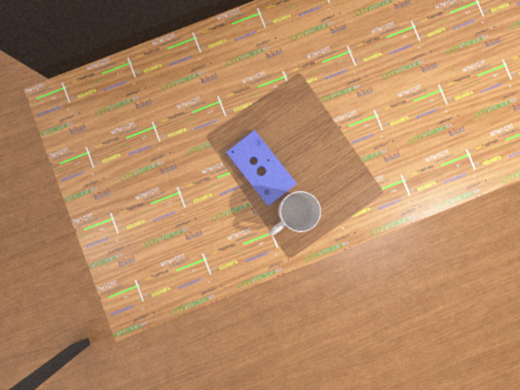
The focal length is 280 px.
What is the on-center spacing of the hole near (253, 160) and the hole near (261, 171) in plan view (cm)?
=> 3.1
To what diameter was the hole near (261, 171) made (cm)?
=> 2.5
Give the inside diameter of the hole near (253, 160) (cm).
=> 2.1
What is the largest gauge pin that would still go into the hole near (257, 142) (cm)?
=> 1.3
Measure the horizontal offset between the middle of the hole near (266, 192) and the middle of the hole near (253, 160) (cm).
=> 8.3
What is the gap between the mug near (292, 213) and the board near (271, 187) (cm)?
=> 0.9
